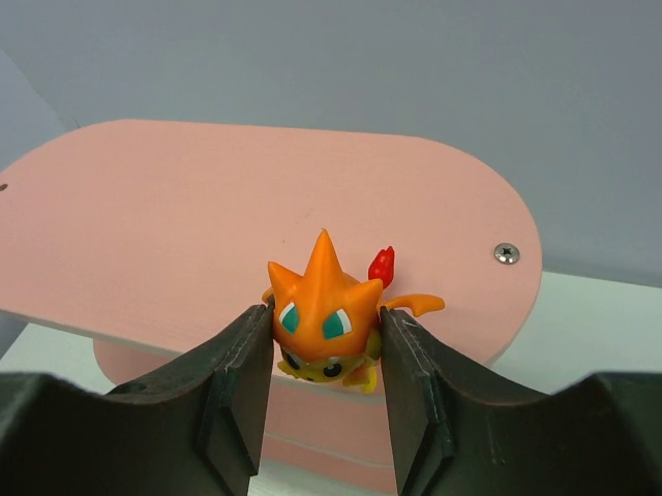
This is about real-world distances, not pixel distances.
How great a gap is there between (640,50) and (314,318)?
416 millimetres

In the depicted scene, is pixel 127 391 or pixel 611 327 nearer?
pixel 127 391

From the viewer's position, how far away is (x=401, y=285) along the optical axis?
0.21 meters

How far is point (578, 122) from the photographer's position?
0.43 meters

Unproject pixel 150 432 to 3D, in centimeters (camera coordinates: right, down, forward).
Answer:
(-2.4, 2.5, 5.4)

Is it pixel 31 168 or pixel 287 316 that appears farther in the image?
pixel 31 168

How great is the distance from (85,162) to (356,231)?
0.750ft

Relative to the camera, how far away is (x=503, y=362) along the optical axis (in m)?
0.54

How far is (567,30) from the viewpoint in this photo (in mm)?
365

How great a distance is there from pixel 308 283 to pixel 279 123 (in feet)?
1.55

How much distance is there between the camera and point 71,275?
248mm

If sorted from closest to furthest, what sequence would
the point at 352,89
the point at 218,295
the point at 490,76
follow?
the point at 218,295, the point at 490,76, the point at 352,89

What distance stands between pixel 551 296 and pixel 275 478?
452 mm

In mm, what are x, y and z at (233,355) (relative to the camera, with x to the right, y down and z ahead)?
(-21, 24, 90)

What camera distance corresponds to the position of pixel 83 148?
1.076 feet

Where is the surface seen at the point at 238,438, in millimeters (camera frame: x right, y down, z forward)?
(-20, 42, 88)

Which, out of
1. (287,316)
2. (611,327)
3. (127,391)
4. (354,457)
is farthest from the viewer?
(611,327)

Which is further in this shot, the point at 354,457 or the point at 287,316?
the point at 354,457

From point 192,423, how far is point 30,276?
0.810 feet

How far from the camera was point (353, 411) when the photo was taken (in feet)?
1.10

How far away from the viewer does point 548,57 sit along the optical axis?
0.39 metres

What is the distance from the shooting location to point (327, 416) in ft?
1.11

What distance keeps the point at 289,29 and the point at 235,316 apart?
14.23 inches
